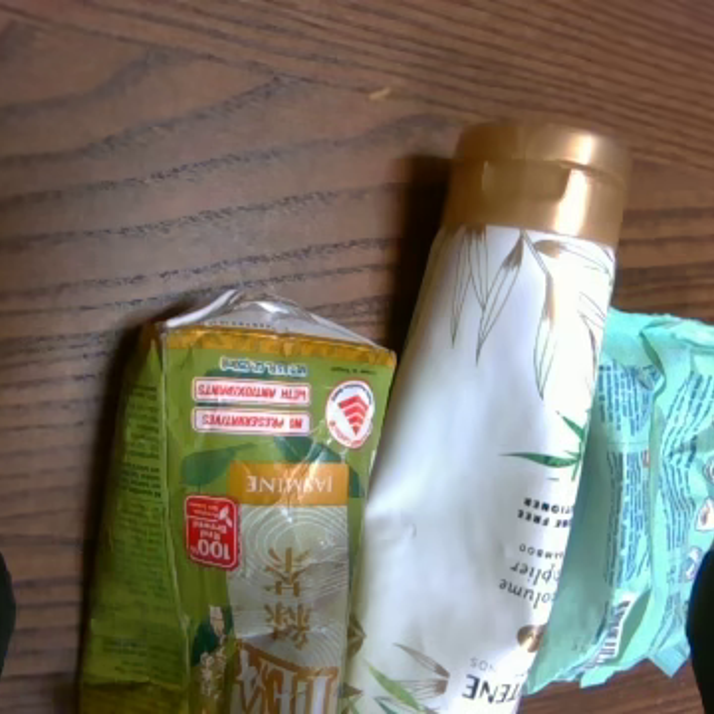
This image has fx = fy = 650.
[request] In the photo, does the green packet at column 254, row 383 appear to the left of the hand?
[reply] yes
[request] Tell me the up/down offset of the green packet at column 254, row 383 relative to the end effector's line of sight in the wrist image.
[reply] up by 0.4 in
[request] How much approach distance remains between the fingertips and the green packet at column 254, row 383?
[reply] 1.8 in
